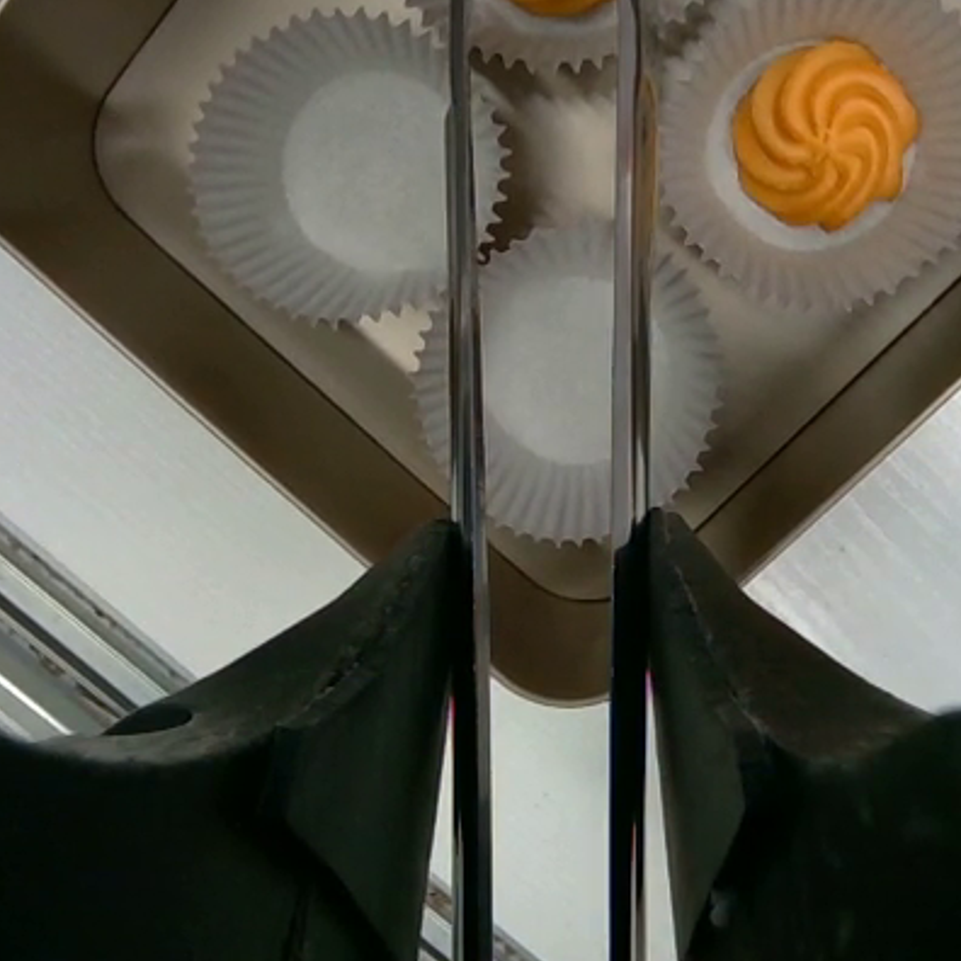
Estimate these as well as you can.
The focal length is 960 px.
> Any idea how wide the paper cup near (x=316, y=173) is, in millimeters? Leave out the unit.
55
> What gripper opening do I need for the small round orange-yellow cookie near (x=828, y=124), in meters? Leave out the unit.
0.041
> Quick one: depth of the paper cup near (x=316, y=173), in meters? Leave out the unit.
0.230
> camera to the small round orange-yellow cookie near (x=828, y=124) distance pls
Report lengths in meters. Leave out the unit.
0.211
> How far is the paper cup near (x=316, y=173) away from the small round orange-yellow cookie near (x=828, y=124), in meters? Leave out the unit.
0.120
